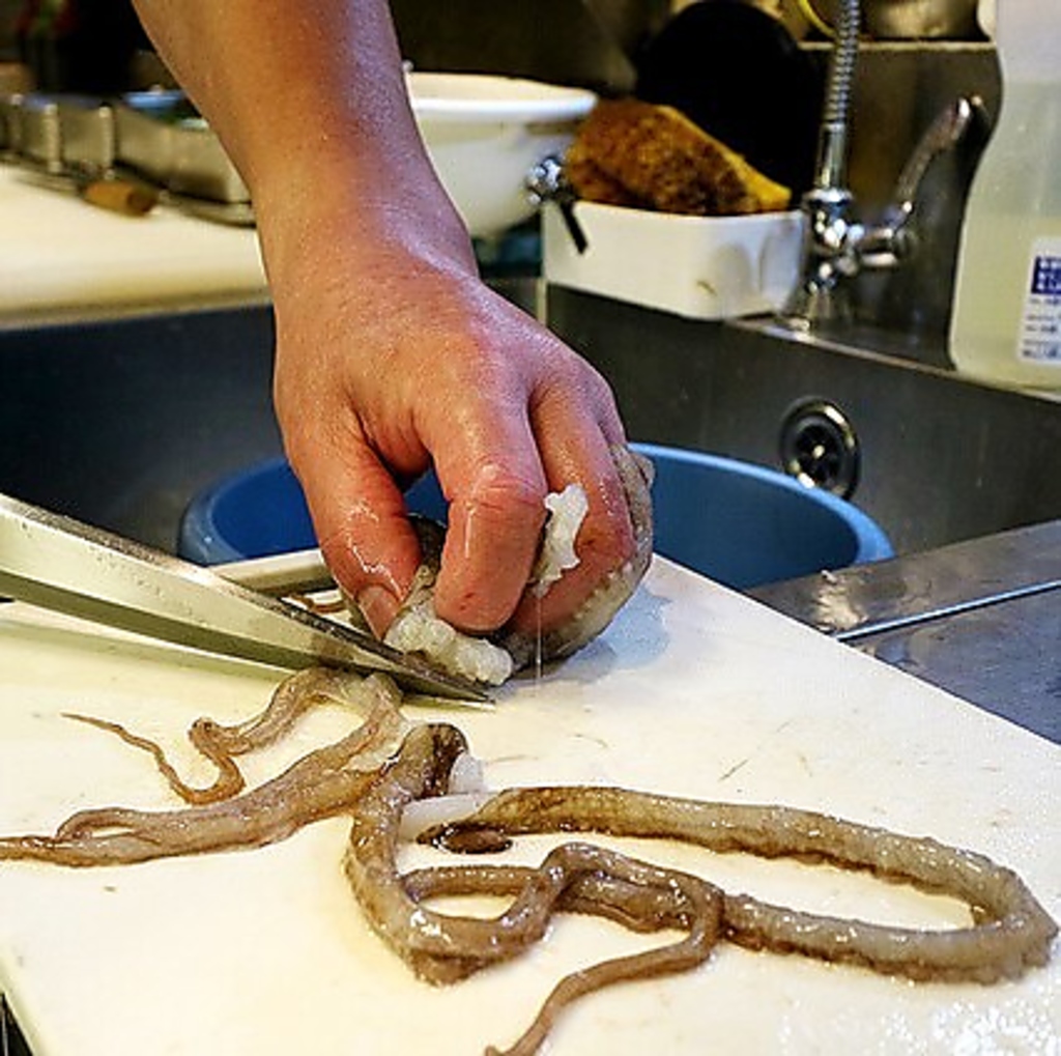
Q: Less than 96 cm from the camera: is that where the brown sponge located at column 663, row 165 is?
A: No.
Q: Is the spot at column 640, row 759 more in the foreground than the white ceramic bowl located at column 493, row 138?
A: Yes.
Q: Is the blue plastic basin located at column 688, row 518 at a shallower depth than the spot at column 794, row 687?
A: No.
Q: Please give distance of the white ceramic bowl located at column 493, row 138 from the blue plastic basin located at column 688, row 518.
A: About 318 mm.
